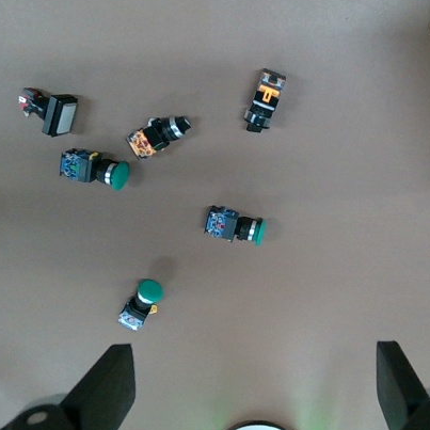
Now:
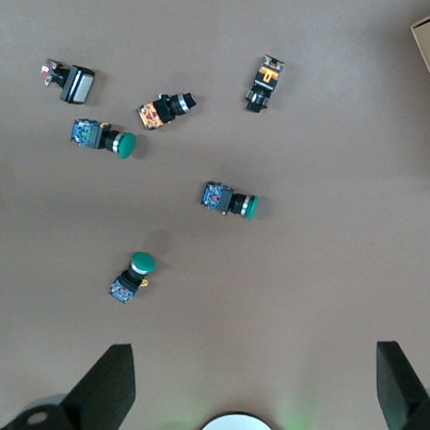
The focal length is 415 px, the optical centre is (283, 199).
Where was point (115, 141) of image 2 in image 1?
[107, 173]
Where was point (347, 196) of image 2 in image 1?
[361, 214]
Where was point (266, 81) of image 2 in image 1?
[266, 101]
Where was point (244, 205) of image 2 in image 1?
[251, 231]
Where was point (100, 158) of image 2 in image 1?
[93, 190]
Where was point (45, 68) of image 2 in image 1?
[22, 99]
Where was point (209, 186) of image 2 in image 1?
[212, 214]
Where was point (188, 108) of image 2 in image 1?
[181, 133]
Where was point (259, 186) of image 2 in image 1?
[266, 208]
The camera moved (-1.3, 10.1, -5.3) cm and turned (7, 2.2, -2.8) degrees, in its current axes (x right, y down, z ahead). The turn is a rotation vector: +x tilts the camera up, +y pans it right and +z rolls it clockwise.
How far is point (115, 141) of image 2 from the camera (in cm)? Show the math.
Same point in image 1: (107, 173)
Lens distortion: small
With the camera's turn undone = (107, 173) rotated by (-7, -2.2, 2.8) degrees = (88, 215)
Shift in y = 215 - 141 = 74 px
Pixels from centre = 215 - 199 = 16 px
Depth = (focal length * move down - pixels from centre * move ahead) / shift = (415 * 10.1 - 16 * (-5.3)) / 74 = (4191.5 - (-84.8)) / 74 = 4276.3 / 74 = 57.8 cm
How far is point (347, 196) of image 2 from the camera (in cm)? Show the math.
Same point in image 1: (361, 214)
Lens distortion: small
With the camera's turn undone = (361, 214) rotated by (-7, -2.2, 2.8) degrees = (343, 268)
Shift in y = 268 - 196 = 72 px
Pixels from centre = 268 - 199 = 69 px
Depth = (focal length * move down - pixels from centre * move ahead) / shift = (415 * 10.1 - 69 * (-5.3)) / 72 = (4191.5 - (-365.7)) / 72 = 4557.2 / 72 = 63.3 cm
